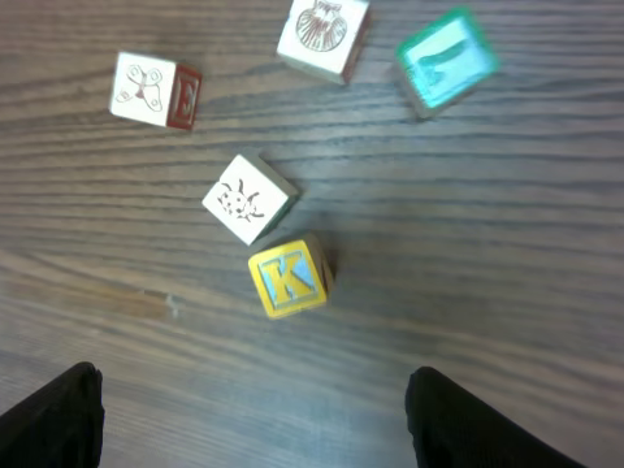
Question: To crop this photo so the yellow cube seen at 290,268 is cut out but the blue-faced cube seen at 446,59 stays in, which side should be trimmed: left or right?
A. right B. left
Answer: B

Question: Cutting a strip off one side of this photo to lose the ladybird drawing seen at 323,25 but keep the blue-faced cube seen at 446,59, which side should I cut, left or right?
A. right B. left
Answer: B

